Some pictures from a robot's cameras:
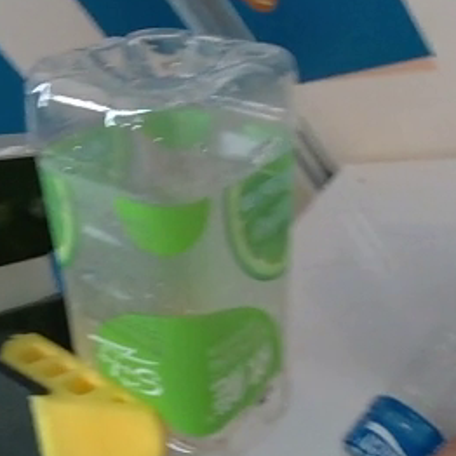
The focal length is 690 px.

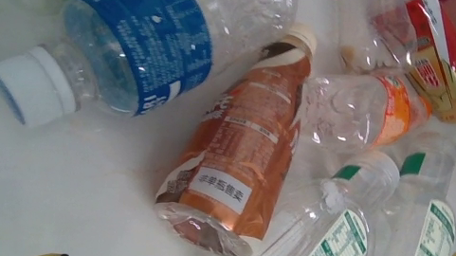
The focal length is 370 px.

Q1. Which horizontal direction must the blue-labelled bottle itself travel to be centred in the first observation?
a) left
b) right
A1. a)

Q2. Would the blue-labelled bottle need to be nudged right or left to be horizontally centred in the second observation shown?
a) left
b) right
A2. b)

